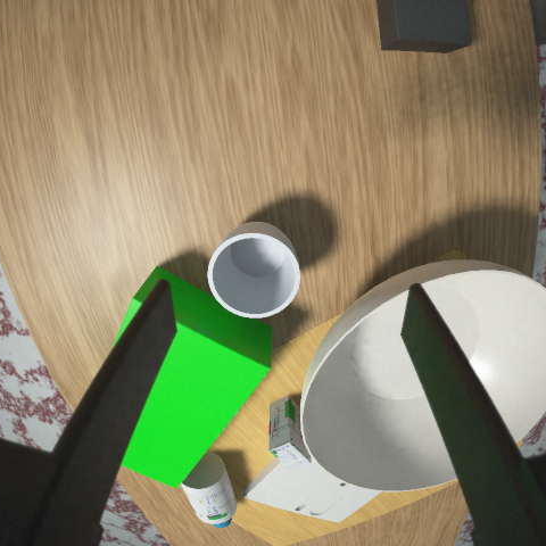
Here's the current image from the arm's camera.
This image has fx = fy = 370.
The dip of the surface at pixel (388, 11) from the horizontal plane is 90°.
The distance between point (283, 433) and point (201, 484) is 5.3 inches.
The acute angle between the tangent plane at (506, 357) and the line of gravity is 43°.
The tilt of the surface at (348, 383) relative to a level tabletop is 39°.
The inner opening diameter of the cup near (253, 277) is 2.3 inches.
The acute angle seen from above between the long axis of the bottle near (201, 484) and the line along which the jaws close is 86°.
